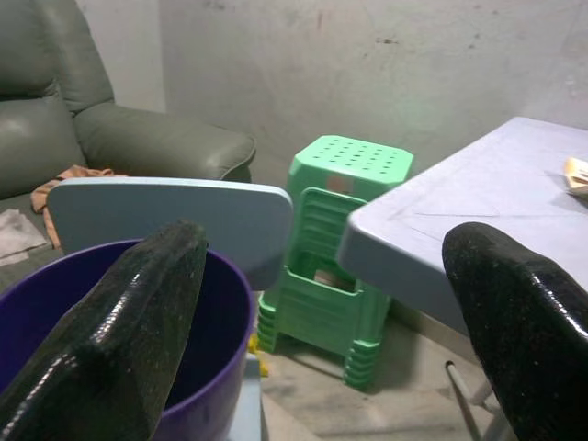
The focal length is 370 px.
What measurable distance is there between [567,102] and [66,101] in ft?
4.334

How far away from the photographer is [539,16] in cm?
81.3

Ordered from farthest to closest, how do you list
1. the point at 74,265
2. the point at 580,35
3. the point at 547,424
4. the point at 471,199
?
the point at 580,35 → the point at 74,265 → the point at 471,199 → the point at 547,424

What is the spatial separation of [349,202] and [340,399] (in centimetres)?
53.8

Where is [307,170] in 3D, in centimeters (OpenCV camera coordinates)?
(3.4, -10.6, 85.3)

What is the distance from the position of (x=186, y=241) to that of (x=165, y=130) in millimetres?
992

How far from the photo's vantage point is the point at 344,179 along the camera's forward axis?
2.716 feet

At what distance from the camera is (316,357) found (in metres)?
1.098

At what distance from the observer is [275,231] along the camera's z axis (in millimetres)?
611

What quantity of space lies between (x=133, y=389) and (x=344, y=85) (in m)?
1.137

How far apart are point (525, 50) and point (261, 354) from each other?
40.58 inches

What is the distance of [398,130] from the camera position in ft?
3.423

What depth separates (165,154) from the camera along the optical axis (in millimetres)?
937

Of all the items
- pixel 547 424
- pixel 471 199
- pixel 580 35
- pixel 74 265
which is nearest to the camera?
pixel 547 424

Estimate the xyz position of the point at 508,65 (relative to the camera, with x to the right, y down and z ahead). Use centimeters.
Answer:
(49.9, -34.9, 85.5)

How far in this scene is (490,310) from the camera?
0.259ft

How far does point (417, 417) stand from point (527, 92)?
83.6 centimetres

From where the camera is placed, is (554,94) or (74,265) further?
(554,94)

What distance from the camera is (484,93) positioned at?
89.1 centimetres

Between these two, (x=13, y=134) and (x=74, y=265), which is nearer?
(x=74, y=265)

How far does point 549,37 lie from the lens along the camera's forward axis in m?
0.814

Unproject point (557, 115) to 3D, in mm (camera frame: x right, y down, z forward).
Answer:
(600, -230, 839)
